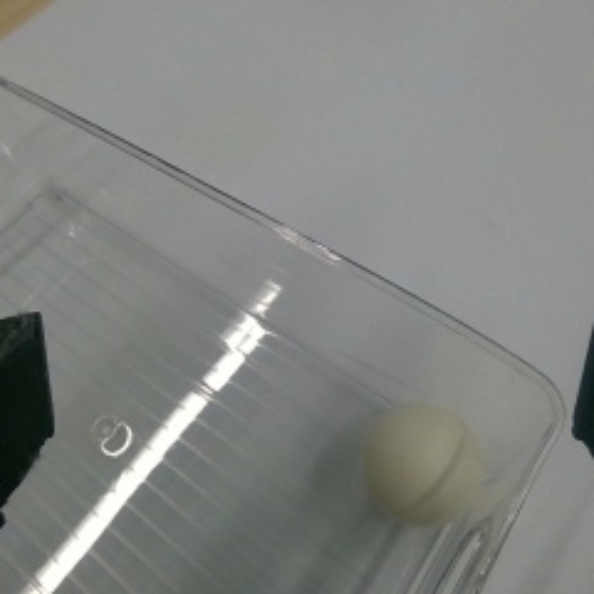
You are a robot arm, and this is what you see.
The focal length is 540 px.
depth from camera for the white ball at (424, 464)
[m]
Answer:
approximately 0.167 m
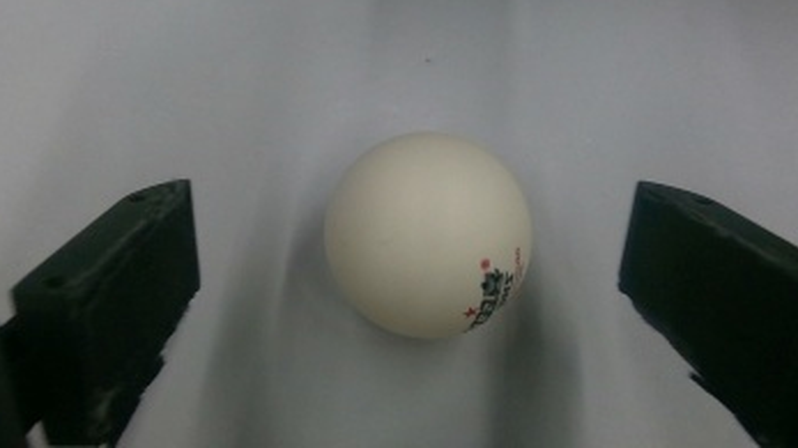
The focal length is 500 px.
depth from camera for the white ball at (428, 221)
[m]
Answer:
approximately 0.085 m
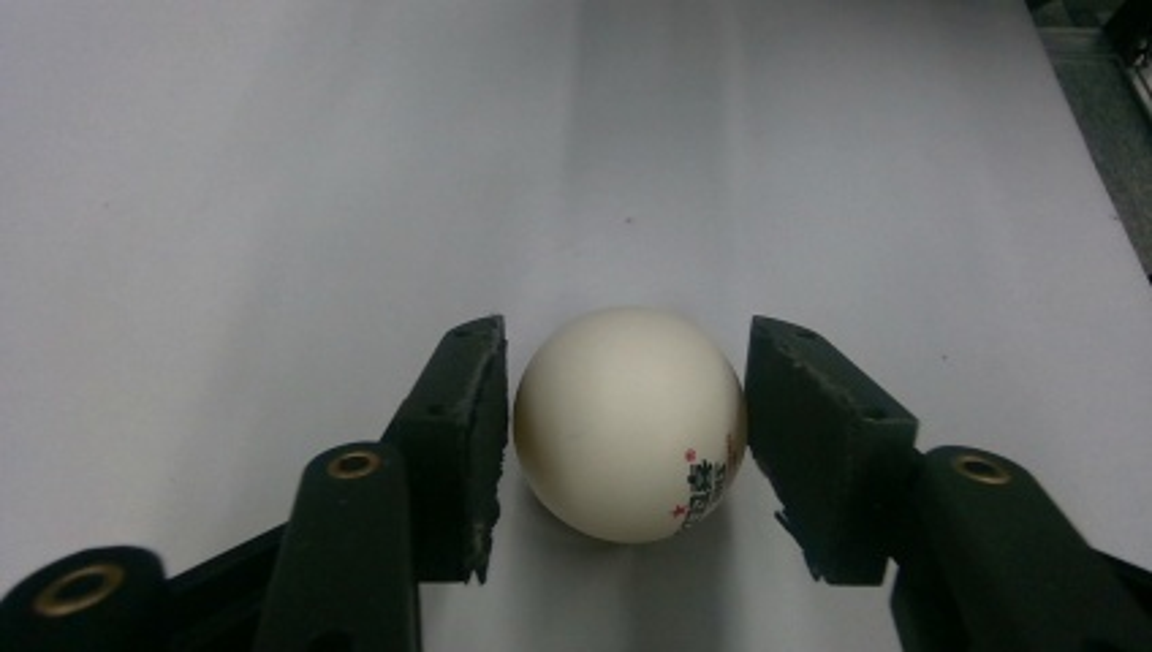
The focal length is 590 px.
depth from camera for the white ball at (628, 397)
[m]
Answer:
approximately 0.077 m
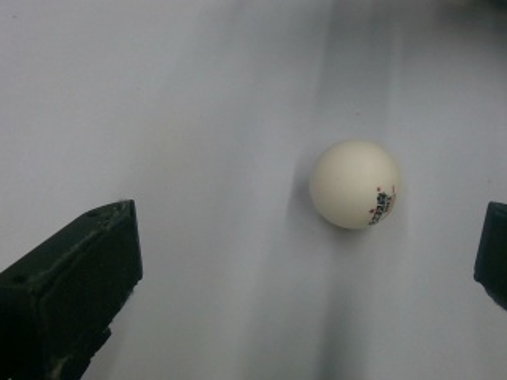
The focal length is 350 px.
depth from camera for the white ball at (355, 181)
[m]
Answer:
approximately 0.139 m
